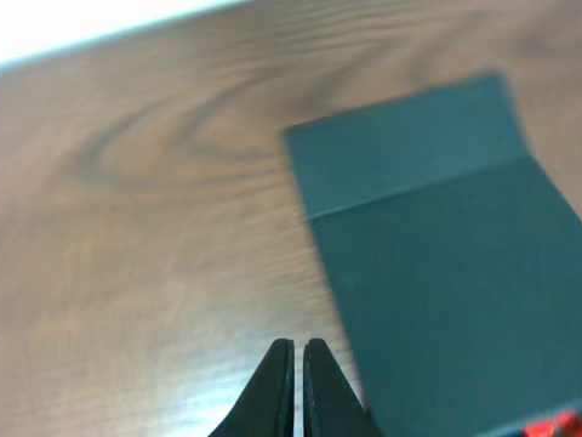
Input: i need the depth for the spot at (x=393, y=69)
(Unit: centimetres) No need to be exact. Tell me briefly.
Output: Looking through the camera, the spot at (x=393, y=69) is about 34 centimetres away.
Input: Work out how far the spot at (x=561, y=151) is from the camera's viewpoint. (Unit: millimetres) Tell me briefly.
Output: The distance between the lens and the spot at (x=561, y=151) is 337 millimetres.
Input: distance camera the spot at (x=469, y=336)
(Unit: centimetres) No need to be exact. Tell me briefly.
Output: The spot at (x=469, y=336) appears at a camera distance of 27 centimetres.
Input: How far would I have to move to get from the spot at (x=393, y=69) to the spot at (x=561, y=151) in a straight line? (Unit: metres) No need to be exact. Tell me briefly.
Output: The estimated distance from the spot at (x=561, y=151) to the spot at (x=393, y=69) is 0.16 metres.
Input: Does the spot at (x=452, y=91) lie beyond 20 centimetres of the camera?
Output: yes
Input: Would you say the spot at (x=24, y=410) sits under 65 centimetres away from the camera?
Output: yes
